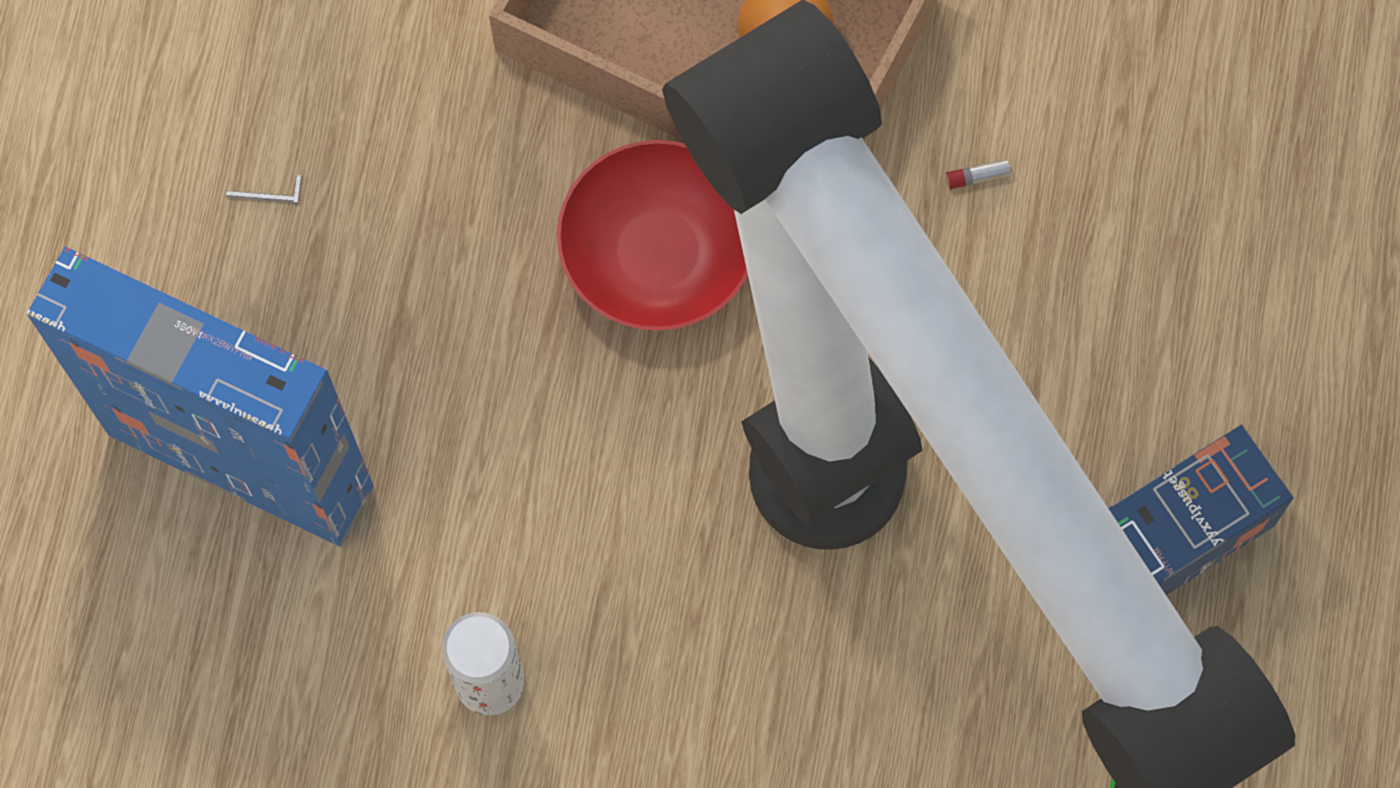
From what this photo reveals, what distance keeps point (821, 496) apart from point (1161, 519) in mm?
259

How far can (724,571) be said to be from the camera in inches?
100.78

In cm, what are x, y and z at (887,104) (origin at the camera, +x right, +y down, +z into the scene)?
(15.1, -23.3, 266.5)

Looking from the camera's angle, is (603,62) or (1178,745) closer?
(1178,745)

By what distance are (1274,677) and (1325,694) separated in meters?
0.04

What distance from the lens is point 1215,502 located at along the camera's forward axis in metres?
2.48

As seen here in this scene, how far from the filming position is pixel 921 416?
2.05 metres

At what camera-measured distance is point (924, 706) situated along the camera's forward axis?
8.301 feet

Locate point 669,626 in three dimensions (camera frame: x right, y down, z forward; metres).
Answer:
(-0.023, 0.179, 2.548)

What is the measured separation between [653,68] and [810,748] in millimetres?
565

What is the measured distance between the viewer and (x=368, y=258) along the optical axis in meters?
2.63

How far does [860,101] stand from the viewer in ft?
6.57

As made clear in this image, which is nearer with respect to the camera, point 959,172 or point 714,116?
point 714,116

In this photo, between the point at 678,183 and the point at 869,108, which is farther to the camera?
the point at 678,183

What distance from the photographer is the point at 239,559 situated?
2565 millimetres

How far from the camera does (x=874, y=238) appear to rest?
2.02 meters

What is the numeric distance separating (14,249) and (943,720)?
82.3cm
